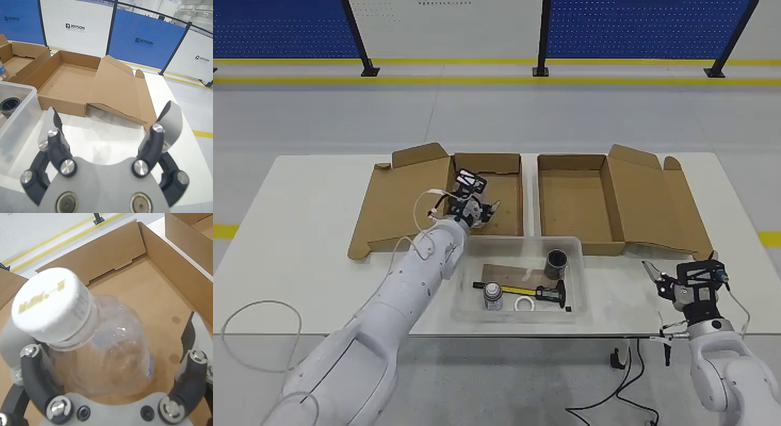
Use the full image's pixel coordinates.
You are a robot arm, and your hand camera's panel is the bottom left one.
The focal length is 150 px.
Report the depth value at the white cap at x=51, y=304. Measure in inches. About 2.2 inches.
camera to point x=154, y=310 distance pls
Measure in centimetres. Depth: 24.0 centimetres.
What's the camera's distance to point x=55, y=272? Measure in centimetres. It's 6.1 centimetres away.
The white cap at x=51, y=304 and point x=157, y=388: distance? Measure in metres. It's about 0.185 metres.
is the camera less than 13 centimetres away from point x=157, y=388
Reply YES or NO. NO
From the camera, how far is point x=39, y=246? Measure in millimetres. About 2068 millimetres.
